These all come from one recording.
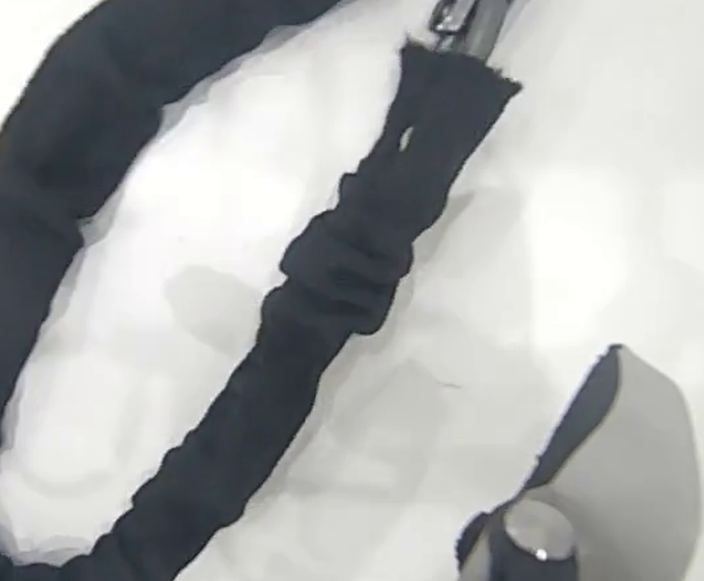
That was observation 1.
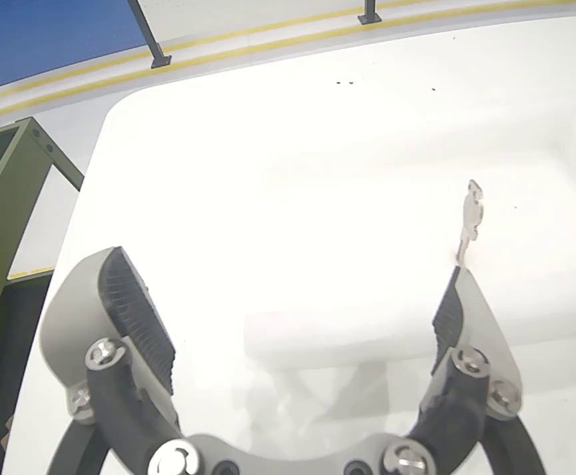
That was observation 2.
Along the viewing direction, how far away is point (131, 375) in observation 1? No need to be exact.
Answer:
Looks like 19 centimeters.
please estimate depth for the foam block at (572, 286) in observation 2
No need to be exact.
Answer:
I'd say 15 centimeters.
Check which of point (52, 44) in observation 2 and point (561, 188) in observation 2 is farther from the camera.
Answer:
Point (52, 44) in observation 2 is further away.
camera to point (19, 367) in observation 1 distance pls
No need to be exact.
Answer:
About 19 centimeters from the camera.
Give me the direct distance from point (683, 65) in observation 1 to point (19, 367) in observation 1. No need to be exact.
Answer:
Straight line: 19 centimeters.
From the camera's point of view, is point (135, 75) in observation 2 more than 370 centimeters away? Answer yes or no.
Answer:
No.
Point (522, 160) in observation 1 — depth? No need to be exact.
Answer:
That's 17 centimeters.
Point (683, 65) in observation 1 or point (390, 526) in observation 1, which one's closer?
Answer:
Point (683, 65) in observation 1.
